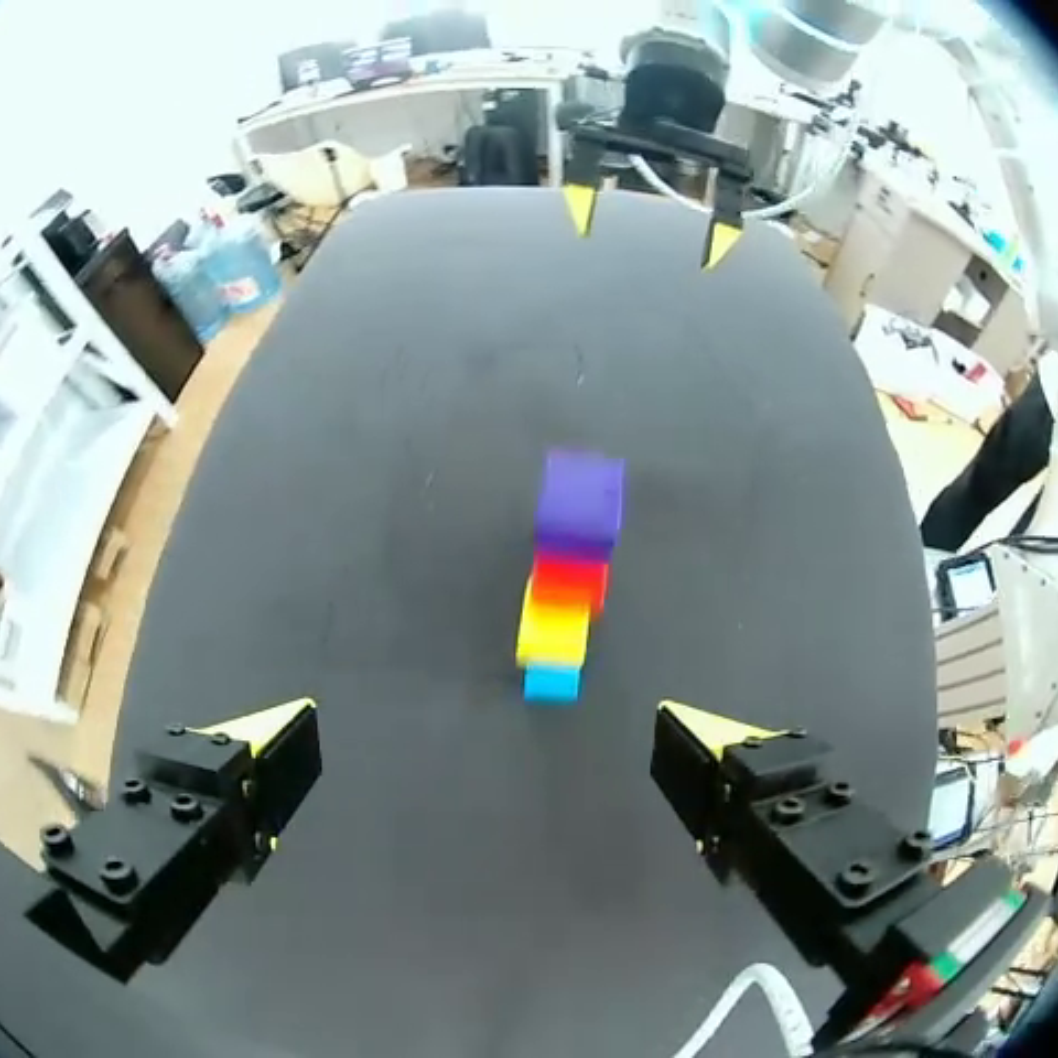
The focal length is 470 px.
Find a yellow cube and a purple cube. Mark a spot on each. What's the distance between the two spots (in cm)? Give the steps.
Yellow cube: pixel (554, 633), depth ≈ 20.5 cm
Purple cube: pixel (583, 486), depth ≈ 19.9 cm
Gap across the image ≈ 6.7 cm
Depth gap = 20.5 - 19.9 = 0.6 cm
Straight-line distance = √(gap across the image² + depth gap²) = √(6.7² + 0.6²) = 6.7 cm
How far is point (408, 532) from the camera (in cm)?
33.1
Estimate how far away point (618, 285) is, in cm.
43.3
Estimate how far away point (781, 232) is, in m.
0.489
